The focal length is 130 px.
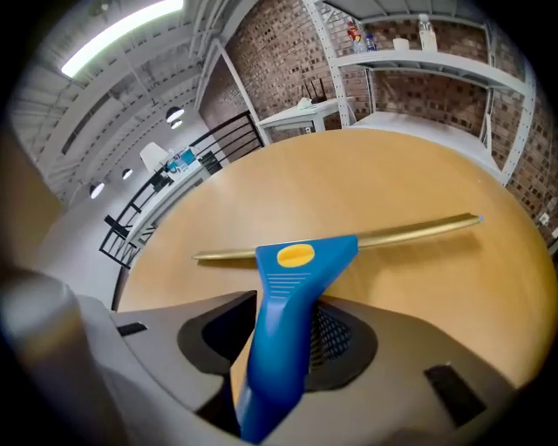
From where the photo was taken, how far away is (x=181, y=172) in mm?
862

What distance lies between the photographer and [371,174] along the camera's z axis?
7.38 inches

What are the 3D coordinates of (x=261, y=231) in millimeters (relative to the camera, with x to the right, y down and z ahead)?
(-26, 11, 194)

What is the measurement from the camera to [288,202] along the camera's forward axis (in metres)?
0.214

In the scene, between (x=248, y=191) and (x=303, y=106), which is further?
(x=303, y=106)

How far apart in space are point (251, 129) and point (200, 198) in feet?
10.453

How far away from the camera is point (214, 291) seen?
0.514ft

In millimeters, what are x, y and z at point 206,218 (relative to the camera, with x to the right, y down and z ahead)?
(-166, -12, 275)

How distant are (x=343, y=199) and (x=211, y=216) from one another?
261 mm

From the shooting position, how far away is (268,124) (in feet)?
3.611

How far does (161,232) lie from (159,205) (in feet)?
1.929

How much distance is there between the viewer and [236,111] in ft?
9.032

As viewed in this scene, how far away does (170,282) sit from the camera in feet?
0.635

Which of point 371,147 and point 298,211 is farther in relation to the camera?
point 371,147

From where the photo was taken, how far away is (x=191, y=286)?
6.83 inches

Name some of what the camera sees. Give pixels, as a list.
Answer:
- blue handle [292,288]

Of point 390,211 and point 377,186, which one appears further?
point 377,186

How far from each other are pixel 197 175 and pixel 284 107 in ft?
6.271
